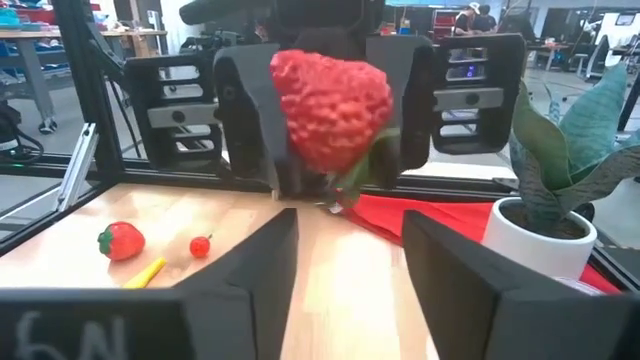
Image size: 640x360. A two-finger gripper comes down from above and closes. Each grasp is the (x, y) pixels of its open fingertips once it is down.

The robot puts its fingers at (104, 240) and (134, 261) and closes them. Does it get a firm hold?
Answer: Yes

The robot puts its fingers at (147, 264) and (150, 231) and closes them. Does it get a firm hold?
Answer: No

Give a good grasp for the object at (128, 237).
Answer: [[84, 262], [156, 233]]

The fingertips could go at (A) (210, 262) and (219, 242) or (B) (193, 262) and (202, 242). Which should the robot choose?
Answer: B

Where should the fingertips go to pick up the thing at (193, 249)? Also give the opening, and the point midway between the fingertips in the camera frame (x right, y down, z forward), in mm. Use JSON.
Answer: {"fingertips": [[181, 258], [219, 246]], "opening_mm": 47, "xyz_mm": [-146, 93, 399]}

